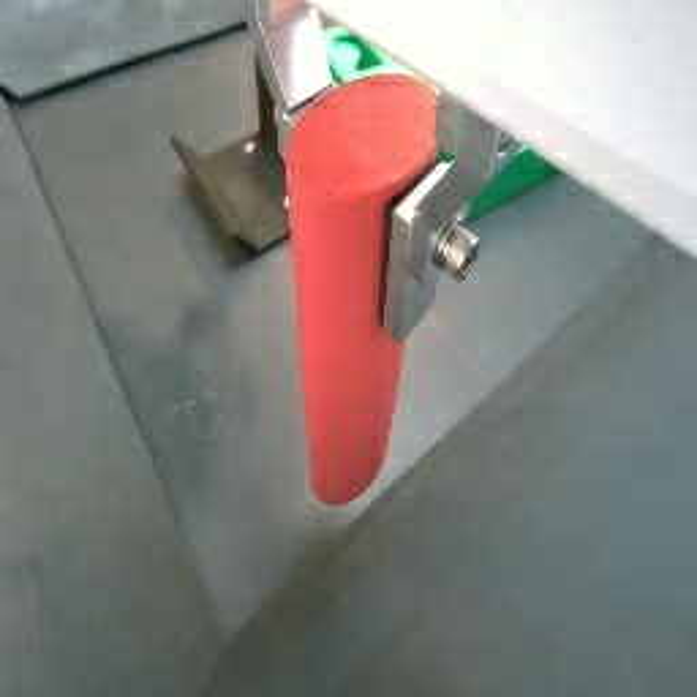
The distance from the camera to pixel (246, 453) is 32.1 centimetres.
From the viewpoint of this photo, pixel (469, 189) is 10.2 centimetres away.
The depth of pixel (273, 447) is 32.4 centimetres.
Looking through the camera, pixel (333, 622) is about 23.0 centimetres away.
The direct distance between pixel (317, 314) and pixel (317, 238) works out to 2.4 centimetres.
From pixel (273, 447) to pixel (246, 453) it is 2.1 centimetres.
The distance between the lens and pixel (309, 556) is 29.2 centimetres.
